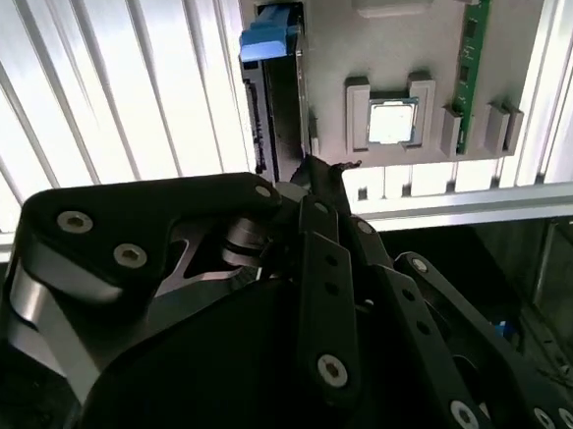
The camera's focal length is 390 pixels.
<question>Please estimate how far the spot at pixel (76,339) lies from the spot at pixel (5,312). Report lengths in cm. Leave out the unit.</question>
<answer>2.7</answer>
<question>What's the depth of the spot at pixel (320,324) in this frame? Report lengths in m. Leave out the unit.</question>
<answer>0.072</answer>
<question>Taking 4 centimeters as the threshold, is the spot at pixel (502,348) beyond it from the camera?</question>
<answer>yep</answer>
